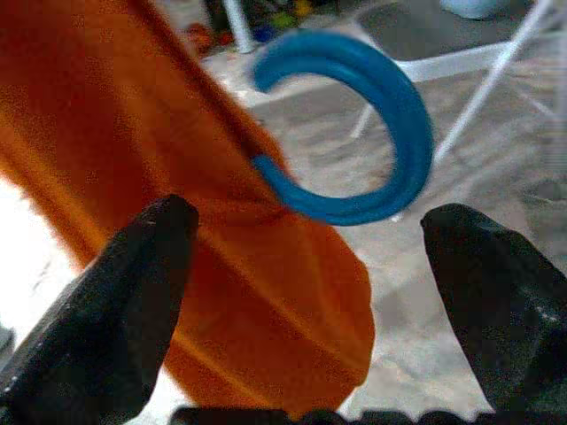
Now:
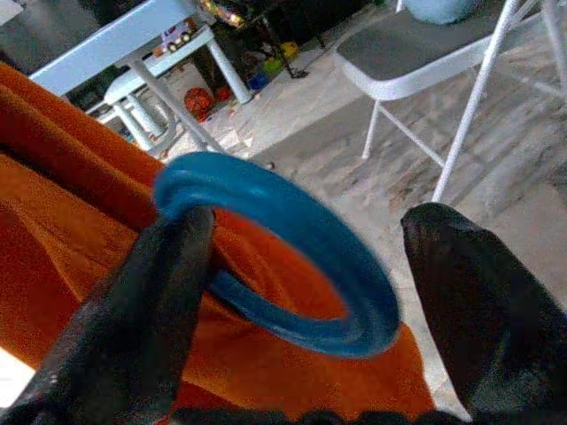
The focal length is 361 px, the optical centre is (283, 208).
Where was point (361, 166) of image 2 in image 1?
[349, 144]
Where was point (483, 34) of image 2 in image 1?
[503, 39]
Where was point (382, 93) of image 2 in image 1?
hidden
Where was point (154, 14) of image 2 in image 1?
out of view
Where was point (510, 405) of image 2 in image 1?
on the gripper
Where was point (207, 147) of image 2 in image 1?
hidden
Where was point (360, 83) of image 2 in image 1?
hidden
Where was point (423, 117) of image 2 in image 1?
hidden
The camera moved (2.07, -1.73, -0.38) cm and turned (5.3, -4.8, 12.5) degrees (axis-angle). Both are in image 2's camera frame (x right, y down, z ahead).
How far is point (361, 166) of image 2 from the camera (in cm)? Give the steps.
Same point in image 1: (349, 144)
Lens distortion: small
Without the rotation = (349, 144) rotated by (-5.3, 4.8, -12.5) degrees = (367, 161)
Shift in x = 367 - 361 = 6 px, too small to triangulate
Estimated depth ~ 116.9 cm
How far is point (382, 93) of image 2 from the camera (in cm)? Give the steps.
Same point in image 1: hidden, so can't triangulate
Estimated depth ~ 72.4 cm
